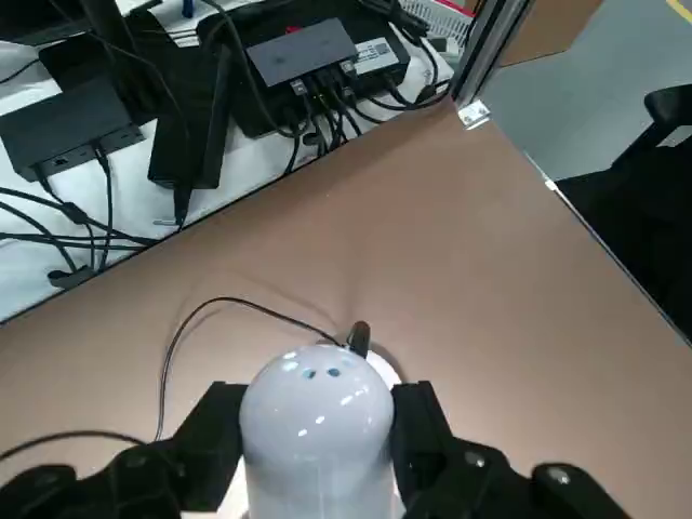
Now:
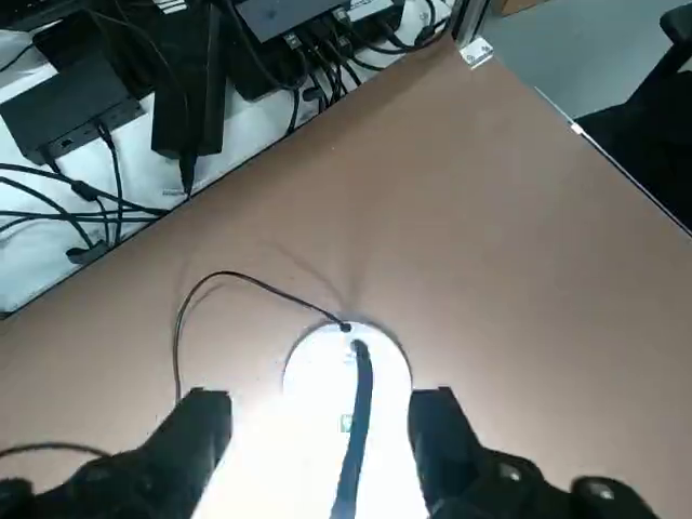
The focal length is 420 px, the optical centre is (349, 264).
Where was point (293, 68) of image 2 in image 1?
[296, 114]
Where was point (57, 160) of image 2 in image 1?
[50, 178]
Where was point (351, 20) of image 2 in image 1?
[358, 73]
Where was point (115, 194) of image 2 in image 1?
[104, 220]
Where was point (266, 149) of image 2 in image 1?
[262, 188]
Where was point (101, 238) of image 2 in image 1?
[85, 263]
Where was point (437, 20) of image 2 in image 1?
[439, 79]
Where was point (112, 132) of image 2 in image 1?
[110, 156]
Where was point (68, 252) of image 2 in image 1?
[50, 274]
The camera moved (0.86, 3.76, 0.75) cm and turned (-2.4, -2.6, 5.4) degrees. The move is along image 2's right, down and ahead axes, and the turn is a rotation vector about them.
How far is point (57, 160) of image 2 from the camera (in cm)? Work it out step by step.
In image 1: (50, 178)
Lens distortion: small
With the camera's turn undone = (50, 178) rotated by (2.4, 2.6, -5.4) degrees = (68, 190)
Disparity in y = 190 − 160 = 30 px
Pixels from centre = 190 − 264 = -74 px
Depth = (focal length × move down − pixels from centre × move ahead) / disparity = (420 × 3.76 − (-74) × 0.75) / 30 = (1579.2 − (-55.5)) / 30 = 1634.7 / 30 = 54.5 cm
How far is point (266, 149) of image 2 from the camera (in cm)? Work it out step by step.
In image 1: (262, 188)
Lens distortion: small
With the camera's turn undone = (262, 188) rotated by (2.4, 2.6, -5.4) degrees = (273, 178)
Disparity in y = 178 − 149 = 29 px
Pixels from centre = 178 − 264 = -86 px
Depth = (focal length × move down − pixels from centre × move ahead) / disparity = (420 × 3.76 − (-86) × 0.75) / 29 = (1579.2 − (-64.5)) / 29 = 1643.7 / 29 = 56.7 cm
